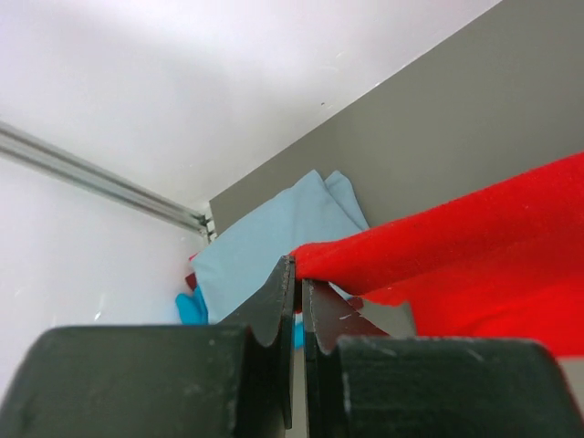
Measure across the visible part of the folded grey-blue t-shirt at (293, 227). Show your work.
Physical span ≈ 26.6 cm
Edges: (201, 286), (352, 191)
Span in pixels = √((352 - 201)² + (286 - 191)²) = 178 px
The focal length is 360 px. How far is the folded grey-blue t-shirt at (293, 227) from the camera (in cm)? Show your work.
Distance = focal length · physical span / span in pixels = 360 · 26.6 / 178 = 53.8 cm
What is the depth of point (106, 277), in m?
0.498
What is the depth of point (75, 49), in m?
0.408
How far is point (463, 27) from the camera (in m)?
0.545
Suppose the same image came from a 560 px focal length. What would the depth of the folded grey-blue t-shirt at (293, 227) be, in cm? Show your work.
Distance = focal length · physical span / span in pixels = 560 · 26.6 / 178 = 83.7 cm
